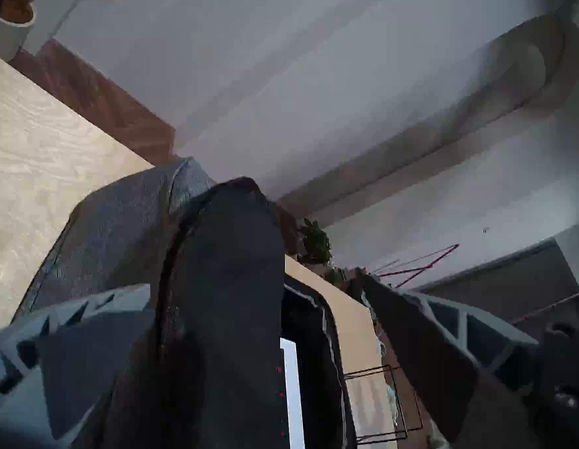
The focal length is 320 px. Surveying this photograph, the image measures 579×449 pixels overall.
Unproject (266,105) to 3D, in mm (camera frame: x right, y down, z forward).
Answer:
(-107, -583, 1519)

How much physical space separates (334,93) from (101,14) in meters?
1.146

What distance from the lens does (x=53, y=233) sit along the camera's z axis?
29.4cm

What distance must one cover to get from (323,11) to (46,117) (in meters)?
1.414

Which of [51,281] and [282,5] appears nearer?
[51,281]

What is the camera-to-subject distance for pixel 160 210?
0.256 m

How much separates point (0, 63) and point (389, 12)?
4.533 ft

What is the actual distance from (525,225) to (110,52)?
4091mm

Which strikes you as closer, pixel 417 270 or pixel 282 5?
pixel 282 5

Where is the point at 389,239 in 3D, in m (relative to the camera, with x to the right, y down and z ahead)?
(0.862, 0.133, 2.761)

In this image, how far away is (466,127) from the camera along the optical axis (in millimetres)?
2083

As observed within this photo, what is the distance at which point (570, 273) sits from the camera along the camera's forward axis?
3.394 m

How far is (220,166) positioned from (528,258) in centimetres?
394.2

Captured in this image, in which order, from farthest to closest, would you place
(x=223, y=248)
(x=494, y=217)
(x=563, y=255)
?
(x=563, y=255) > (x=494, y=217) > (x=223, y=248)

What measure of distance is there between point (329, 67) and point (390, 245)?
183.8 cm

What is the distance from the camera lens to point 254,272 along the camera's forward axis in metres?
0.280

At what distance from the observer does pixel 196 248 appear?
0.640 feet

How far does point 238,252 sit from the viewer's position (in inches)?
10.05

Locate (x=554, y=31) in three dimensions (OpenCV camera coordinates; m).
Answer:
(1.563, -1.082, 1.522)

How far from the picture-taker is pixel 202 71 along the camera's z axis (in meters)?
1.526

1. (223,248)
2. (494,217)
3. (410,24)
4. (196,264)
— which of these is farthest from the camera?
(494,217)

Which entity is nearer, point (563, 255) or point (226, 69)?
point (226, 69)

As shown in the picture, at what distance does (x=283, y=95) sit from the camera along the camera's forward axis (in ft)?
4.886
